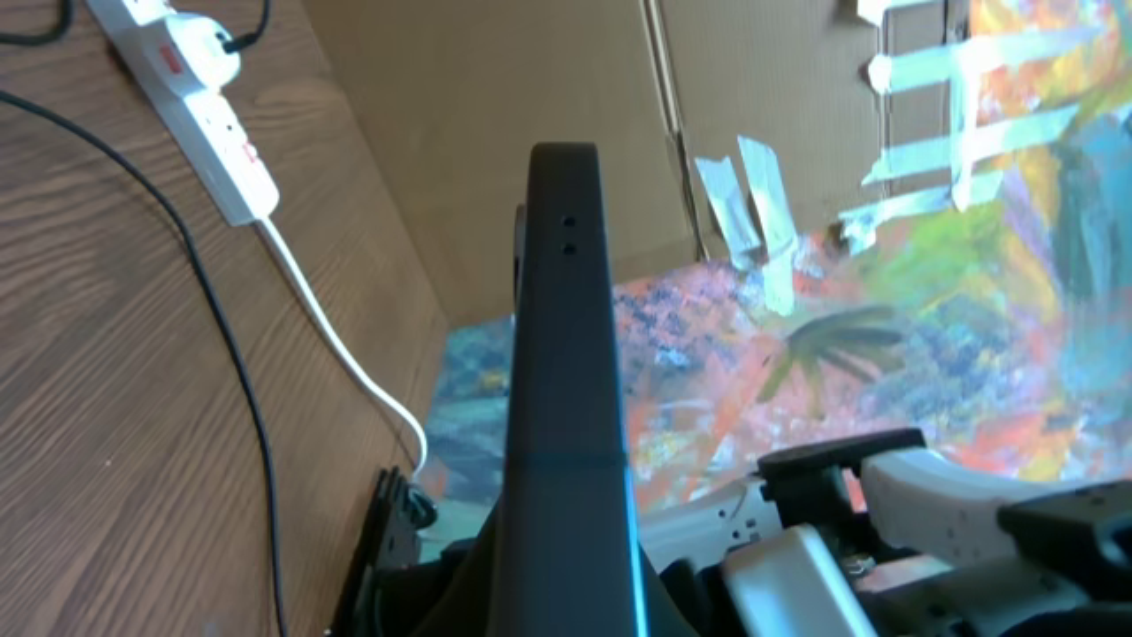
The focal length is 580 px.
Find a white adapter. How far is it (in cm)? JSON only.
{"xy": [167, 41], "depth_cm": 38.1}
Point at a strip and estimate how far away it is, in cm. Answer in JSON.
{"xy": [1028, 131], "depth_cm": 88.6}
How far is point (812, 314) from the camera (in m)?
1.031
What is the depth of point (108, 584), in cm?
29.2
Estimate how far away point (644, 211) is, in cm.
91.0
